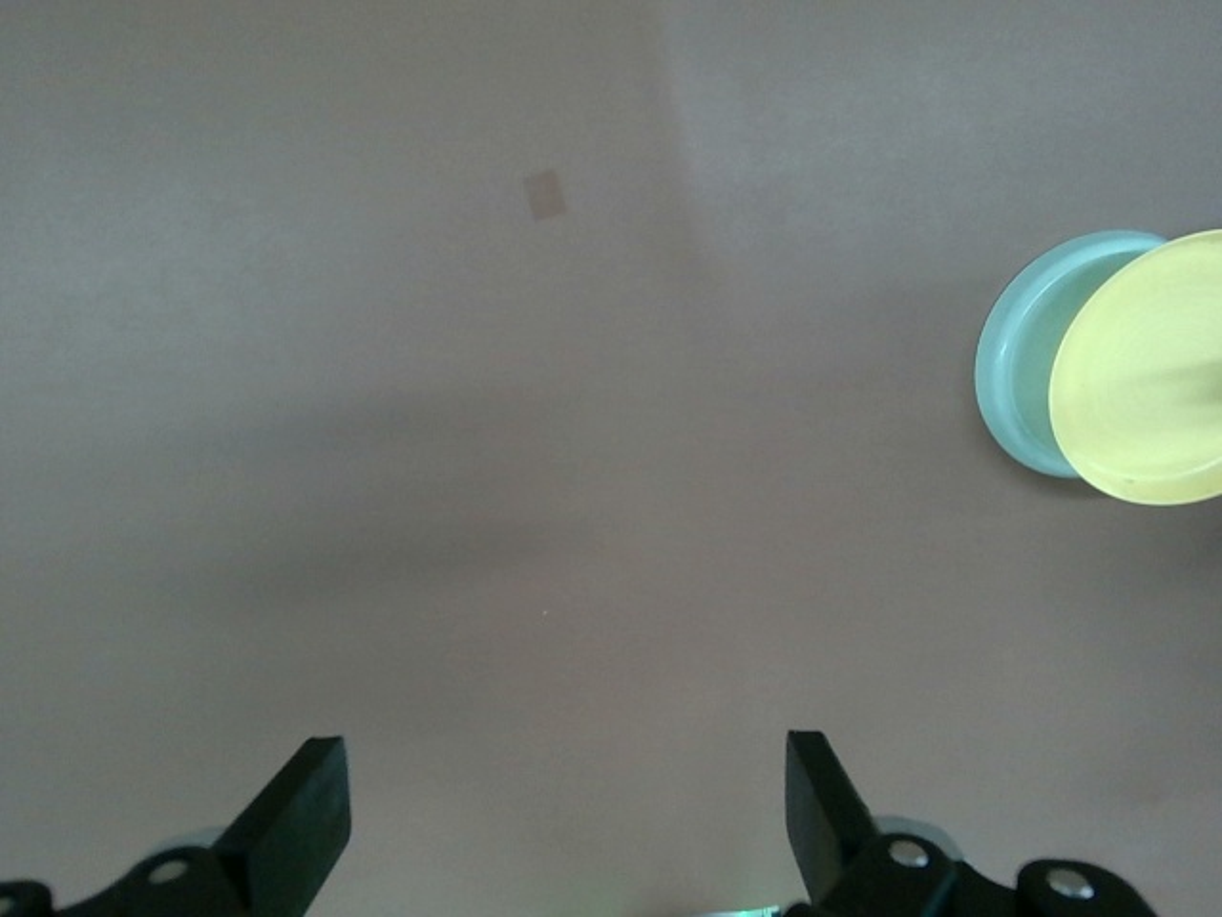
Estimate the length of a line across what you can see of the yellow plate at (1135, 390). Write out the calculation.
Real size ≈ 14.4 cm
Edge pixels: (1135, 260), (1135, 501)
Apparent size = 501 - 260 = 241 px
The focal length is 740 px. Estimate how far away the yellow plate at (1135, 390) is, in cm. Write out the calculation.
Distance from the camera = focal length · real size / apparent size = 740 · 14.4 / 241 = 44.2 cm
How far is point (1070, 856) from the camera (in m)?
0.664
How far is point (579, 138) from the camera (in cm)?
50.4
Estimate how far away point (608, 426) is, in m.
0.559
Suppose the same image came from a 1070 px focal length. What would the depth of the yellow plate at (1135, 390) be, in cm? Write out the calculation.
Distance from the camera = focal length · real size / apparent size = 1070 · 14.4 / 241 = 63.9 cm
